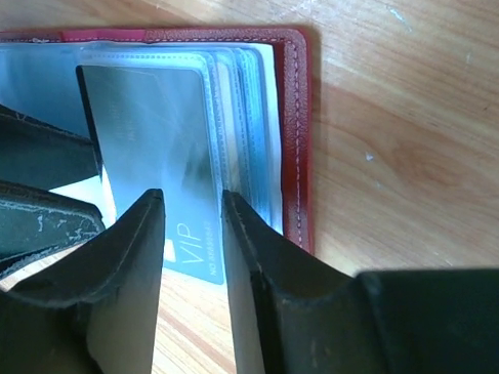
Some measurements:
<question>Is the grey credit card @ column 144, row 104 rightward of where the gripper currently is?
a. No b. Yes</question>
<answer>a. No</answer>
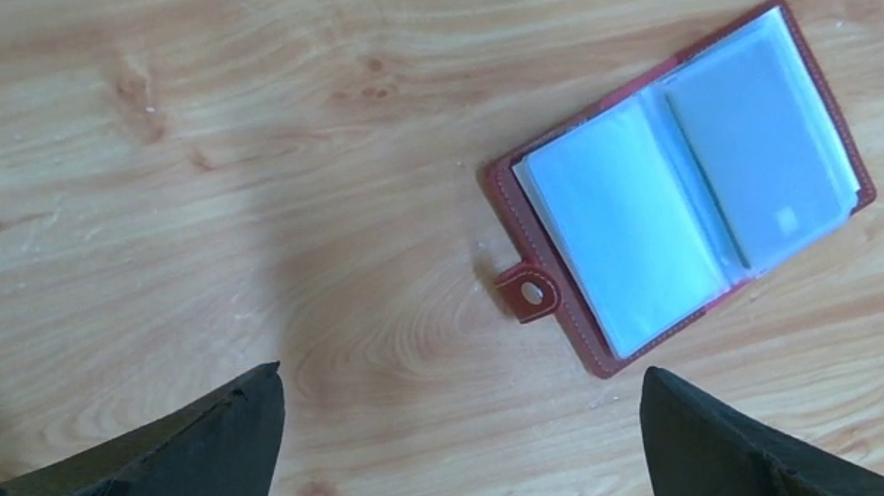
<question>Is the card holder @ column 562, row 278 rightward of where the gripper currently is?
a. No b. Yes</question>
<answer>b. Yes</answer>
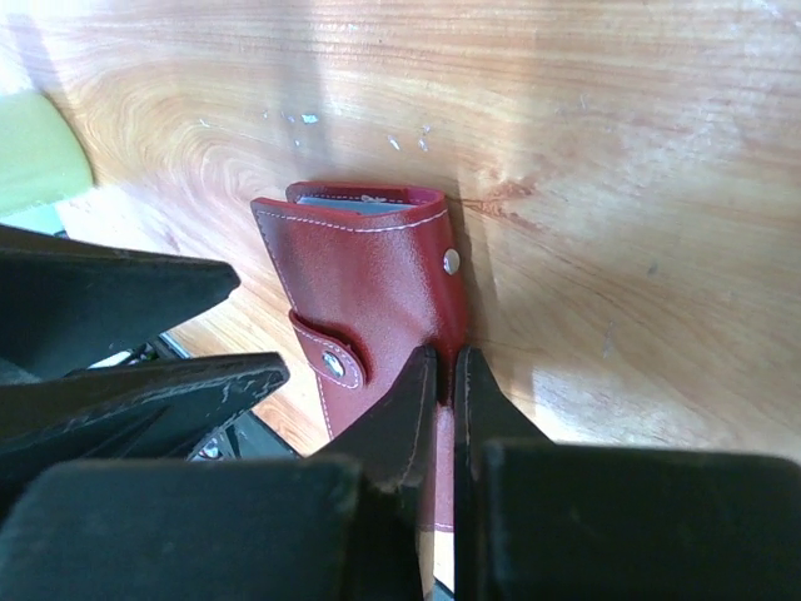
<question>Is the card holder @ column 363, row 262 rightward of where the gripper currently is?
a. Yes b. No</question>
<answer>b. No</answer>
